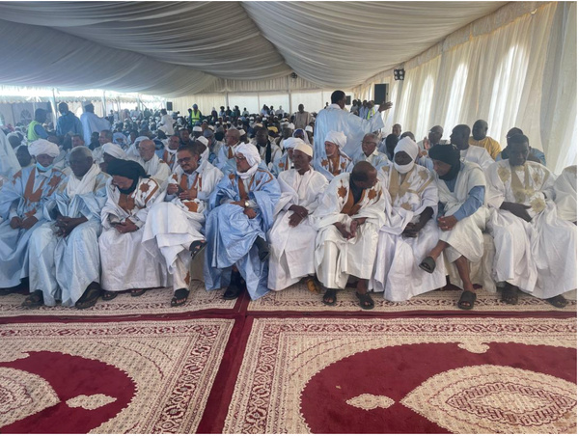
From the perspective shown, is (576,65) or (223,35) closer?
(576,65)

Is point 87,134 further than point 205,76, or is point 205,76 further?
point 205,76

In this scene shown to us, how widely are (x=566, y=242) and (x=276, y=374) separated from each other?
2589 millimetres

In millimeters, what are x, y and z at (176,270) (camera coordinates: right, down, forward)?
(-993, 461, 3523)

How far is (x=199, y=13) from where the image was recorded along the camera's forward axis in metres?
6.37

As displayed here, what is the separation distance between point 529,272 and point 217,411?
8.99 feet

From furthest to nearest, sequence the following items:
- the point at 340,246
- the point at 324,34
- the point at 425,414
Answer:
1. the point at 324,34
2. the point at 340,246
3. the point at 425,414

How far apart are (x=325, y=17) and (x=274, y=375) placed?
4882mm

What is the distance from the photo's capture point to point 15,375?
8.35 ft

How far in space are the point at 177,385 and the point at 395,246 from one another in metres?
2.05

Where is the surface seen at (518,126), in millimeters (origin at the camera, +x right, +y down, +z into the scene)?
(3136, -1248, 5504)

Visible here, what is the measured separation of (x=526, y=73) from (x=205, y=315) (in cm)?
530

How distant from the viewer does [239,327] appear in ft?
10.1

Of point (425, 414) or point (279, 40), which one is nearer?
point (425, 414)

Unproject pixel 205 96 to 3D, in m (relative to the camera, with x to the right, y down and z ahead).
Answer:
(-5.82, -8.35, 27.73)

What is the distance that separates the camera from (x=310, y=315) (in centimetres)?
321

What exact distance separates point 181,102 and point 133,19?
80.6 ft

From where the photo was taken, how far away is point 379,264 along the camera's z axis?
344 centimetres

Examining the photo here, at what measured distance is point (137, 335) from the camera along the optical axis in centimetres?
302

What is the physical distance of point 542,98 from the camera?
4727 mm

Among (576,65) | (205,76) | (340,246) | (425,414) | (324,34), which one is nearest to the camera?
(425,414)

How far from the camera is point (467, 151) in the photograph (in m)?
4.77

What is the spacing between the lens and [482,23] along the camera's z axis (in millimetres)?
6375
